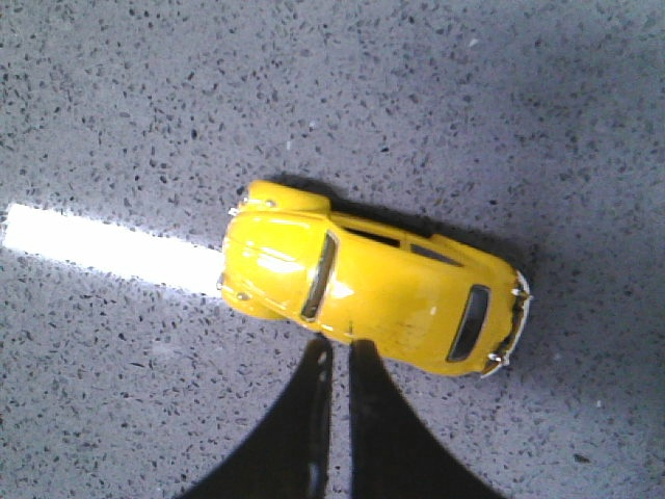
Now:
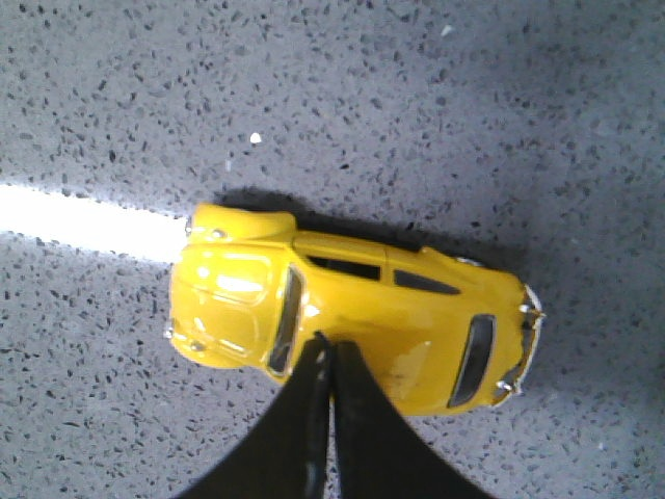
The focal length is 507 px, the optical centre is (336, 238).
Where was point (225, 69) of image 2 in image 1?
[292, 66]
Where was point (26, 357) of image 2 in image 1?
[105, 302]
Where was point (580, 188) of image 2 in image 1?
[581, 175]
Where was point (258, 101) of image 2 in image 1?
[316, 93]
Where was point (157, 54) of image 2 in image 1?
[237, 53]
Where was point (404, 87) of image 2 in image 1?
[437, 86]
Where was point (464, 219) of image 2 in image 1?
[484, 198]
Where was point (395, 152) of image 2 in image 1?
[427, 139]
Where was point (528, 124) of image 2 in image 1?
[538, 120]
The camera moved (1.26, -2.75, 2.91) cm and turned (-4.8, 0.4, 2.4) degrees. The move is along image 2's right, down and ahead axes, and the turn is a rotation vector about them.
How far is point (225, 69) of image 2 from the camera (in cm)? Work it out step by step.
Same point in image 1: (292, 66)
Lens distortion: small
Corrected for the turn = (292, 66) rotated by (4.8, -0.4, -2.4) degrees = (279, 19)
Disparity in x = 279 - 225 = 54 px
Pixels from centre = 279 - 336 = -57 px
Depth = (focal length * move right - pixels from centre * move ahead) / disparity = (507 * 1.26 - (-57) * 2.91) / 54 = (638.82 - (-165.87)) / 54 = 804.69 / 54 = 14.9 cm
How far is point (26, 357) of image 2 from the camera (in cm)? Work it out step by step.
Same point in image 1: (105, 302)
Lens distortion: small
Corrected for the turn = (105, 302) rotated by (4.8, -0.4, -2.4) degrees = (105, 269)
Disparity in y = 269 - 357 = -88 px
Pixels from centre = 269 - 238 = 31 px
Depth = (focal length * move down - pixels from centre * move ahead) / disparity = (507 * (-2.75) - 31 * 2.91) / (-88) = (-1394.25 - 90.21) / (-88) = -1484.46 / (-88) = 16.9 cm
